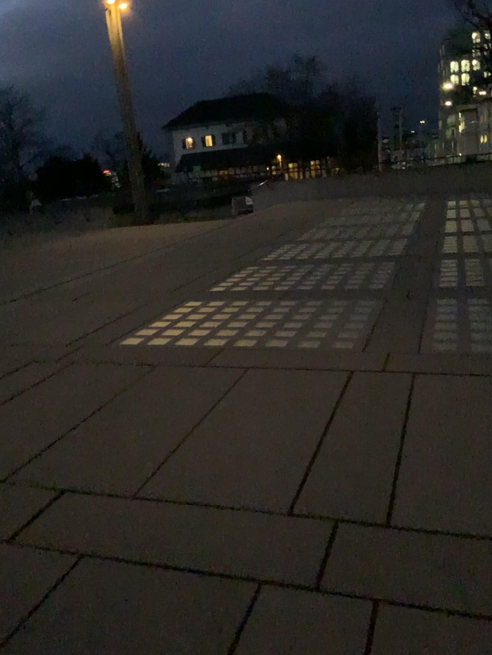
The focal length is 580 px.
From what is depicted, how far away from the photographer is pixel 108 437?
3314mm

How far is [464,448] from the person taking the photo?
2.78 meters

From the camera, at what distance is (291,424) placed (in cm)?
328

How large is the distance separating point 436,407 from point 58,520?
204 cm

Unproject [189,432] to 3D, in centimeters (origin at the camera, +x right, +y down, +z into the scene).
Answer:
(-31, 59, 329)

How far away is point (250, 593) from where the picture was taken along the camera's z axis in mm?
2013

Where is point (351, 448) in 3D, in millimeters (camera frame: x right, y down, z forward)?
(527, 604, 2912)

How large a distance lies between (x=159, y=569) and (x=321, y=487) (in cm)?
80

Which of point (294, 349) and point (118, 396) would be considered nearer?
point (118, 396)

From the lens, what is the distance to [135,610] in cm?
200

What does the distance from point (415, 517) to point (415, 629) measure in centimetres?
57

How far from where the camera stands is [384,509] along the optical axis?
7.83 ft

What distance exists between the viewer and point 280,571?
2.10 metres

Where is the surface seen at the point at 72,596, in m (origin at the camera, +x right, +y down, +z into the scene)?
(-0.62, 0.96, 2.09)

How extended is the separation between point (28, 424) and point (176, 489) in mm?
1380

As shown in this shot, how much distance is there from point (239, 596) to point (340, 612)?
0.35m

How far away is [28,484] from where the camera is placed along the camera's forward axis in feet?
9.53

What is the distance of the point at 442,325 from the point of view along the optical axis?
4683 millimetres

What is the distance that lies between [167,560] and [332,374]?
1.99m
